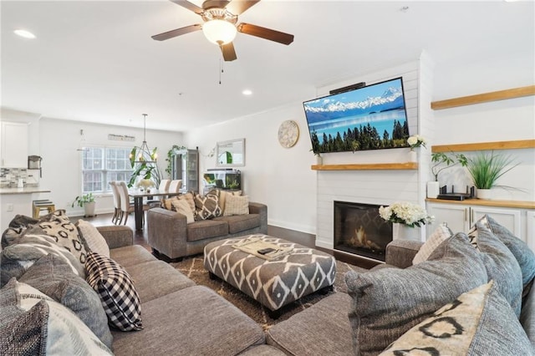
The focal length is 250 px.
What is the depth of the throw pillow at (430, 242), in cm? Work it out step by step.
Opposite edges: (412, 263), (448, 227)
Physical span ≈ 32.2 cm
Span in pixels = √((448 − 412)² + (263 − 227)²) = 51 px
Distance = focal length × physical span ÷ span in pixels = 250 × 32.2 ÷ 51 = 157.8 cm
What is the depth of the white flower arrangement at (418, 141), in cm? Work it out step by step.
Opposite edges: (407, 143), (425, 140)
Physical span ≈ 21.6 cm
Span in pixels = √((425 − 407)² + (143 − 140)²) = 18 px
Distance = focal length × physical span ÷ span in pixels = 250 × 21.6 ÷ 18 = 300.0 cm
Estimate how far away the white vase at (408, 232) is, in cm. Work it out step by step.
Opposite edges: (392, 231), (421, 232)
Physical span ≈ 28.8 cm
Span in pixels = √((421 − 392)² + (232 − 231)²) = 29 px
Distance = focal length × physical span ÷ span in pixels = 250 × 28.8 ÷ 29 = 248.3 cm
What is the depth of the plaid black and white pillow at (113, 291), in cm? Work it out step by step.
Opposite edges: (94, 252), (136, 330)
Physical span ≈ 42.1 cm
Span in pixels = √((136 − 94)² + (330 − 252)²) = 89 px
Distance = focal length × physical span ÷ span in pixels = 250 × 42.1 ÷ 89 = 118.3 cm
